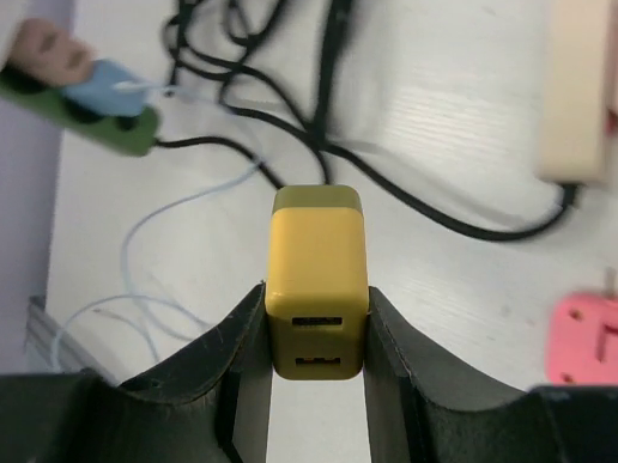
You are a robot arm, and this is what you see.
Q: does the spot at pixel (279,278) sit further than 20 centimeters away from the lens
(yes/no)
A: No
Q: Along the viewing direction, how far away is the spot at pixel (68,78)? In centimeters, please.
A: Somewhere near 31.5 centimeters.
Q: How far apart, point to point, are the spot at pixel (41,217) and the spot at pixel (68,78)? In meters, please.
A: I'd say 0.471 meters.
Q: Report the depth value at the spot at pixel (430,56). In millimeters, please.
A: Maybe 311 millimeters.
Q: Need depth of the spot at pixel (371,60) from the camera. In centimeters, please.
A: Depth: 34.0 centimeters.
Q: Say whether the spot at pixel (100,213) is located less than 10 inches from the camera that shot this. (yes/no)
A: No
